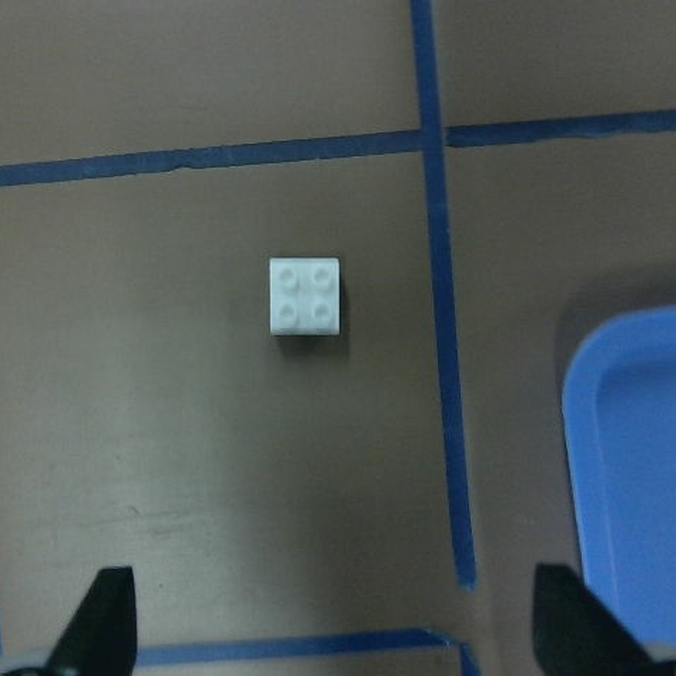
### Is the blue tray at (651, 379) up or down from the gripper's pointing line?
up

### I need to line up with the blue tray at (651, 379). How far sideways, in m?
right 0.163 meters

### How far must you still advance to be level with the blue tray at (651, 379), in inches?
6.1 inches

